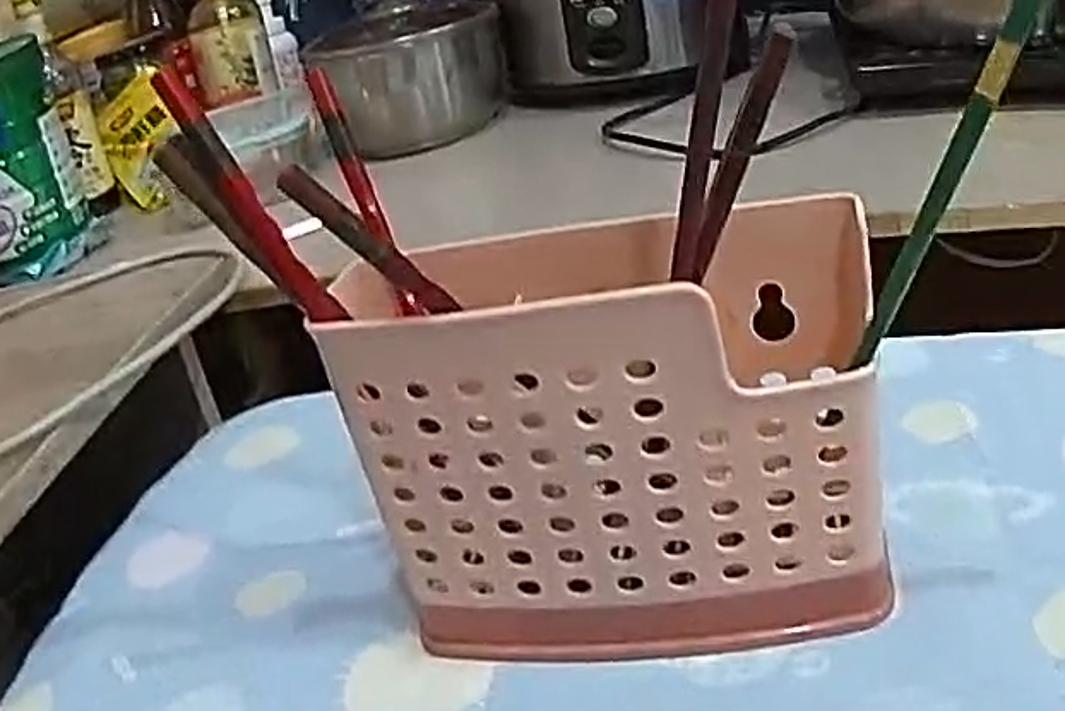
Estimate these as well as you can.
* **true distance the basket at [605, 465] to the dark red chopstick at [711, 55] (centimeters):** 13.8
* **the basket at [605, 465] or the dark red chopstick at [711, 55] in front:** dark red chopstick
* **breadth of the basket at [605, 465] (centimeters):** 17.7
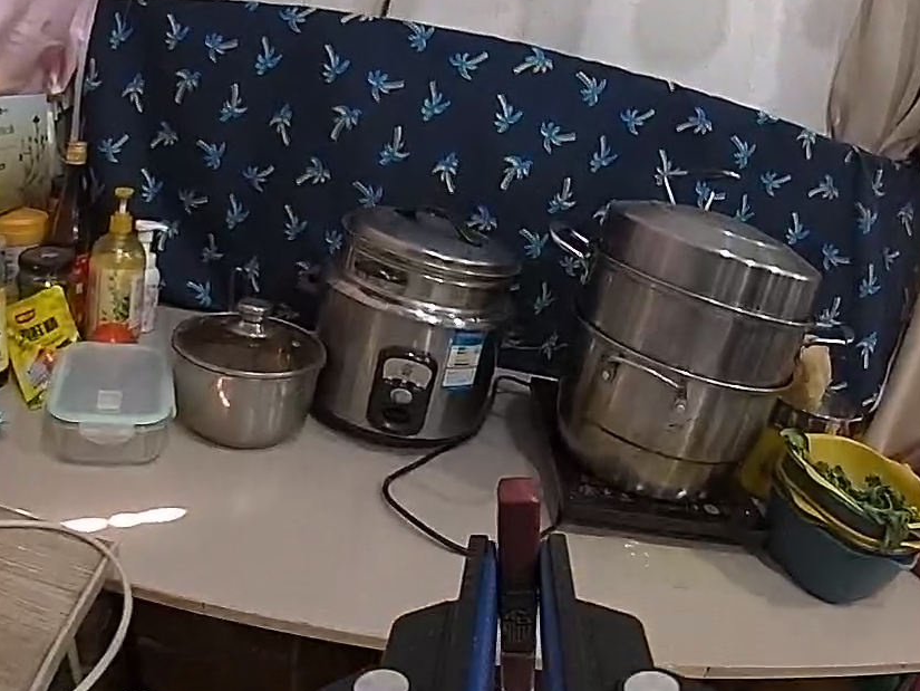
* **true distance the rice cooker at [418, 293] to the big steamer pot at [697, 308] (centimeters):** 31.1
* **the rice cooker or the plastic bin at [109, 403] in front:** plastic bin
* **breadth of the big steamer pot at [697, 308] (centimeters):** 26.2
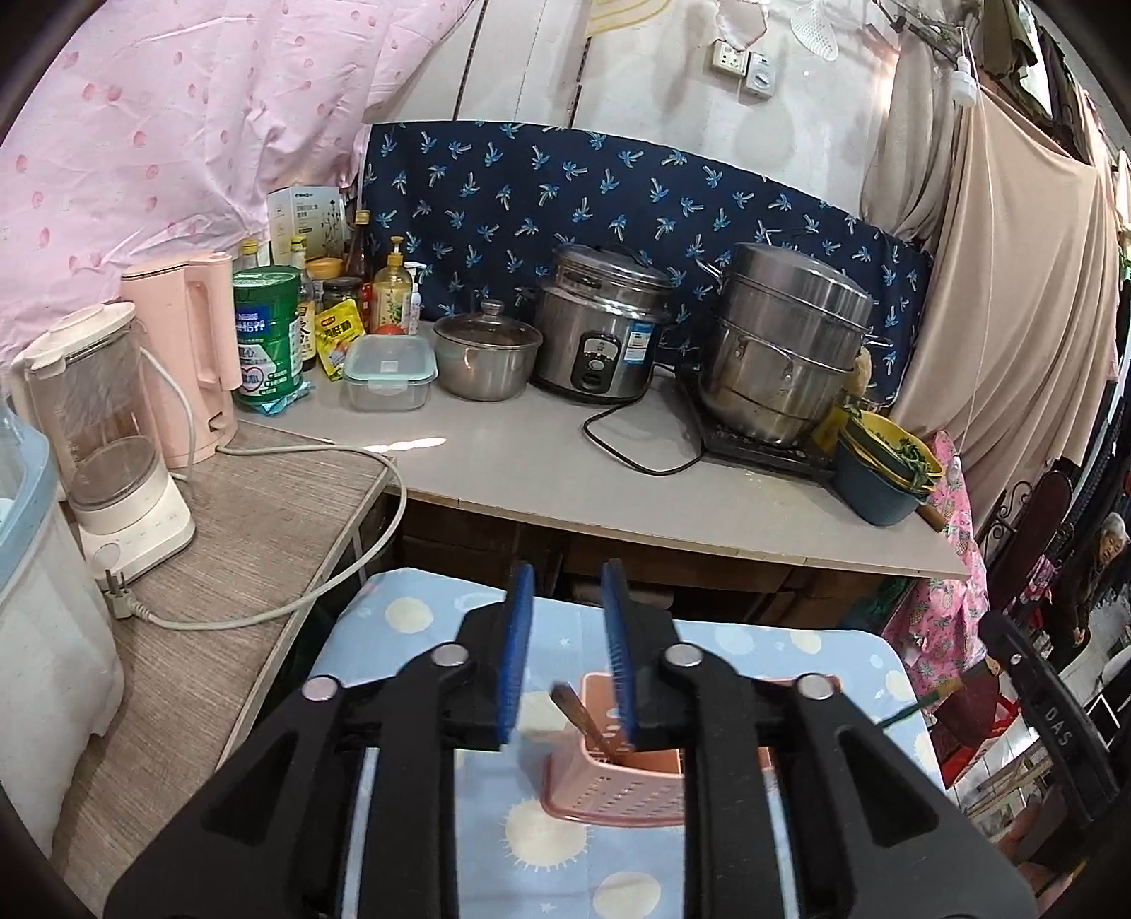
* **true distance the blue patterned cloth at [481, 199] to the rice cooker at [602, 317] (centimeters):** 45.5
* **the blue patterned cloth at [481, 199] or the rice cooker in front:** rice cooker
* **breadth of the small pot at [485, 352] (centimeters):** 17.1
